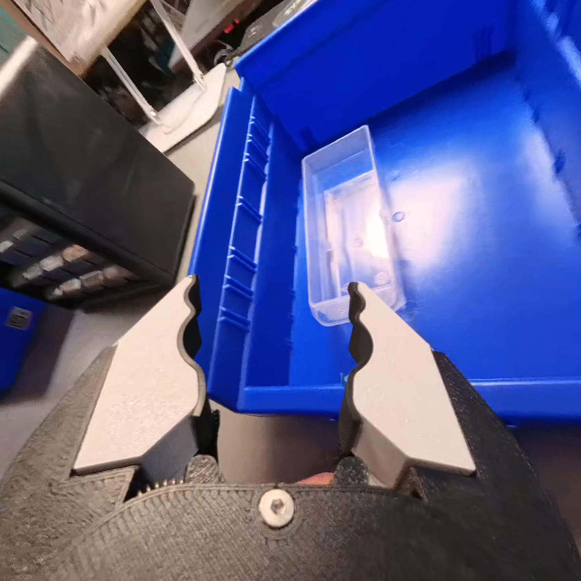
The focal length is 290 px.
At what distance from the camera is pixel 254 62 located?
0.877ft

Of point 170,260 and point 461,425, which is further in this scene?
point 170,260

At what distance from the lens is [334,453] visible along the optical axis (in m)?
0.188

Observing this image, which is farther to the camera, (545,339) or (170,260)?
(170,260)

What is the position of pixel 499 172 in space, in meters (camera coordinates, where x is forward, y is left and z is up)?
(0.212, -0.140, 0.079)

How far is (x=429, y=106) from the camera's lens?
0.884ft

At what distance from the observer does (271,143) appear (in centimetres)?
28.3

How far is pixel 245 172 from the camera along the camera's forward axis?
0.788 ft

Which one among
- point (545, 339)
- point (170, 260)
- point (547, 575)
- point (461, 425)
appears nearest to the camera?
point (547, 575)

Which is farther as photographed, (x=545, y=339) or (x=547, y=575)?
(x=545, y=339)

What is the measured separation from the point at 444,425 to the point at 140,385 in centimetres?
7.7

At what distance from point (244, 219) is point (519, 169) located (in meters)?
0.189

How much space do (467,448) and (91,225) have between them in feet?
1.088

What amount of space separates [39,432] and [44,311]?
67.6 centimetres

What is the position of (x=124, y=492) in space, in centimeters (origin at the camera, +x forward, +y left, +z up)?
(5.2, 3.2, -3.8)

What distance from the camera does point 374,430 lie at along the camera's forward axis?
0.220 ft

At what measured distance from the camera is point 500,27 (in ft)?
0.792

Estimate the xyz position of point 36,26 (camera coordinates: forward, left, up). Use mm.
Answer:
(515, 443, 455)

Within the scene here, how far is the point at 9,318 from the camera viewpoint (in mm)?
525

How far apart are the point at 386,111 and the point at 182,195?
25.8cm

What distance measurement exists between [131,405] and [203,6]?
232.2 cm

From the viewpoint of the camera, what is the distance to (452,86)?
0.868 feet

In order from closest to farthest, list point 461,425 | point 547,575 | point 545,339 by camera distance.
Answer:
point 547,575
point 461,425
point 545,339
